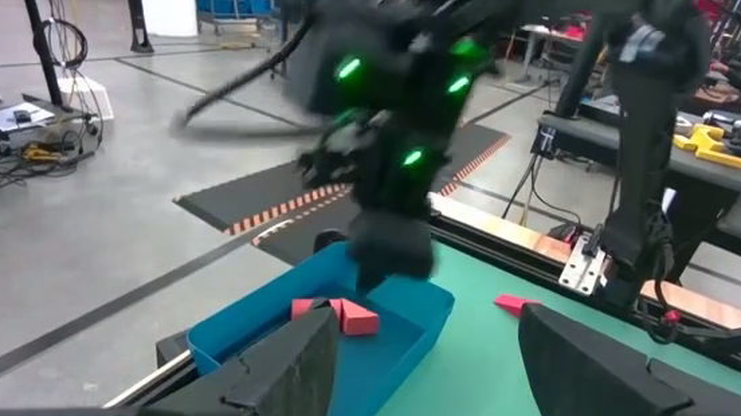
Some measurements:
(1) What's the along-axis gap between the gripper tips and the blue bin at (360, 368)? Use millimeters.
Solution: 320 millimeters.
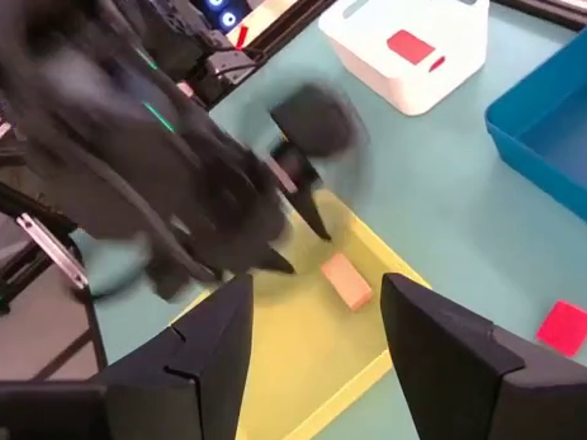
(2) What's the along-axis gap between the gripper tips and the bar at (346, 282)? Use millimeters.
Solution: 305 millimeters.
